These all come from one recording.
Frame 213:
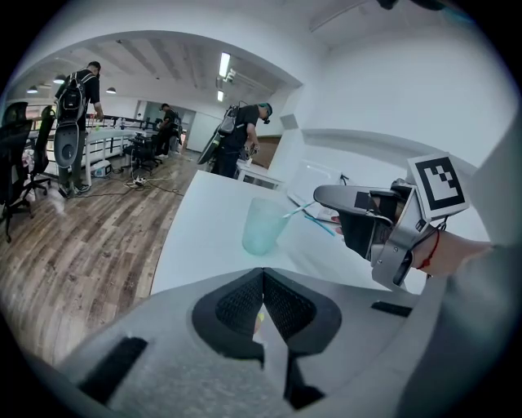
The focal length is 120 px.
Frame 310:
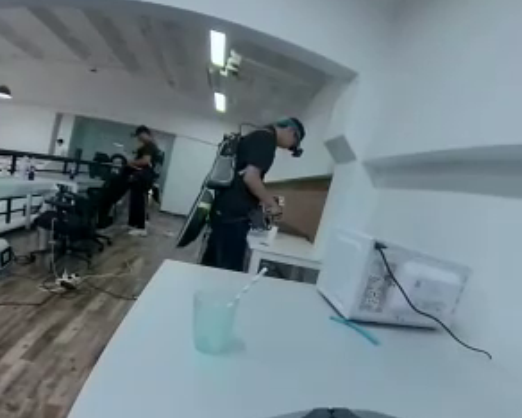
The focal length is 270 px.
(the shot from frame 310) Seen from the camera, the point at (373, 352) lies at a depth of fifty-two centimetres.
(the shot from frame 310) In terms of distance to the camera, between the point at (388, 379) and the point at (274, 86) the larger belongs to the point at (274, 86).
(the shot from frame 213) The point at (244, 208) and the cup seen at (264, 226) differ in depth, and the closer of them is the cup seen at (264, 226).
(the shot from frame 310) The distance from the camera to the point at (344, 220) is one hundred eighty-seven centimetres.
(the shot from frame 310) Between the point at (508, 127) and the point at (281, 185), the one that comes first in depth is the point at (508, 127).
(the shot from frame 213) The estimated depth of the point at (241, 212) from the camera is thirty-seven centimetres.
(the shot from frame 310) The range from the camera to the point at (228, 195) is one hundred seventy-eight centimetres.
